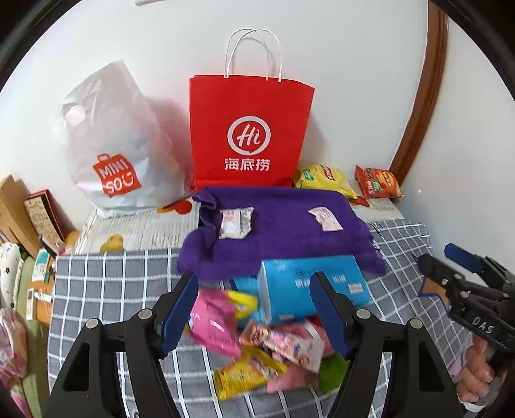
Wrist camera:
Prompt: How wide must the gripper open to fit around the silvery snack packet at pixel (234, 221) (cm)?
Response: 5.6 centimetres wide.

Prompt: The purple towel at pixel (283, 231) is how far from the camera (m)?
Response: Approximately 0.391 metres.

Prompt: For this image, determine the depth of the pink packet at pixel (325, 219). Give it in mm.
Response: It's 408 millimetres away.

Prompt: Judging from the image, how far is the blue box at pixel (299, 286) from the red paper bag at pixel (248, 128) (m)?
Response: That's roughly 0.292 metres.

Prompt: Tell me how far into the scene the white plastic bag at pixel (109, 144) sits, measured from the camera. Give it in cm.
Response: The depth is 25.3 centimetres.

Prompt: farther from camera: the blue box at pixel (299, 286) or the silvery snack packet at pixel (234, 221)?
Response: I'd go with the silvery snack packet.

